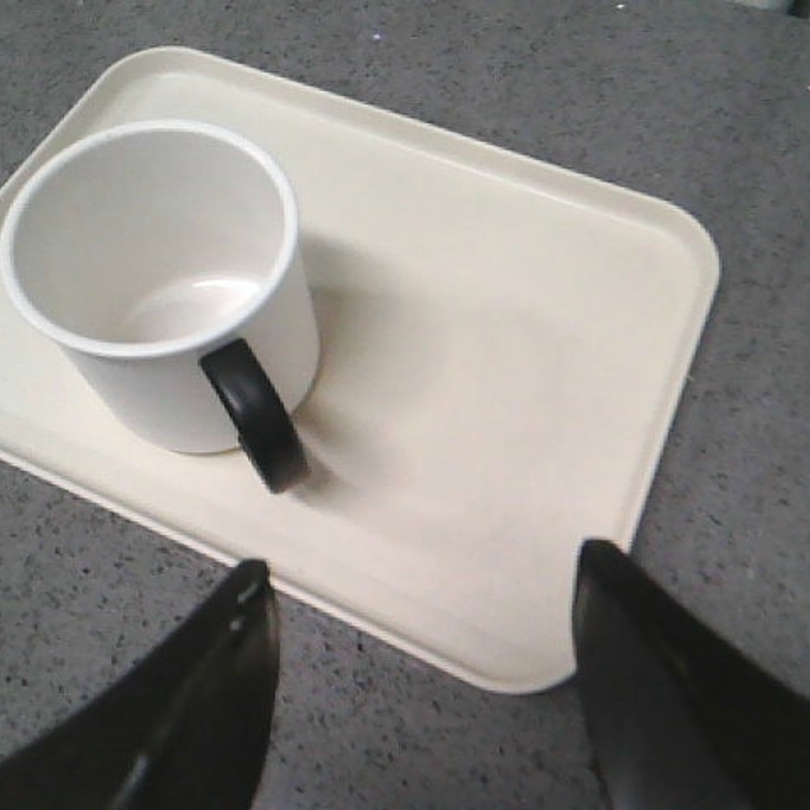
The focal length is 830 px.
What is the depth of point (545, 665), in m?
0.284
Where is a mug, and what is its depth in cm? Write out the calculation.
Position in the image: (149, 257)
Opposite edges: (129, 125), (184, 452)
Size in pixels = √((184 − 129)² + (452 − 125)²) = 332 px
True size ≈ 11.6 cm
Distance from the camera = focal length × true size ÷ size in pixels = 830 × 11.6 ÷ 332 = 29.0 cm
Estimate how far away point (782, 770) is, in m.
0.064
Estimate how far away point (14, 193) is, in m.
0.373
